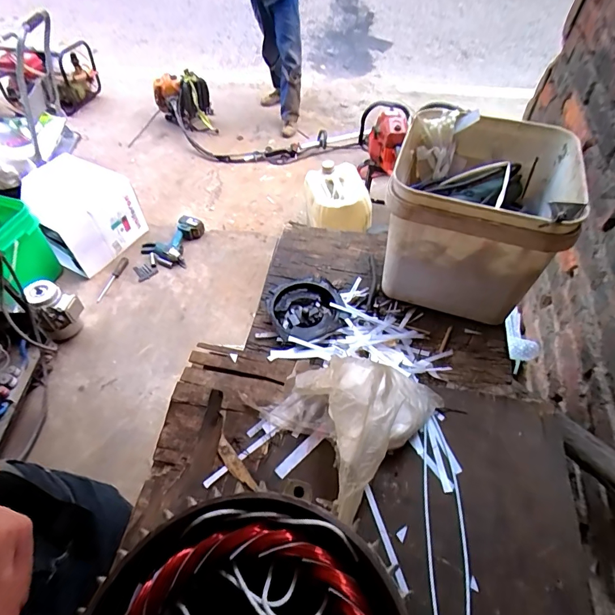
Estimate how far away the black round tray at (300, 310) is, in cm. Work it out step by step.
Endpoints: (266, 306), (344, 306)
True size ≈ 11.6 cm
Size in the image = 344 − 266 = 78 px
Focal length ≈ 400 px
Depth = focal length × true size ÷ size in the image = 400 × 11.6 ÷ 78 = 59.5 cm
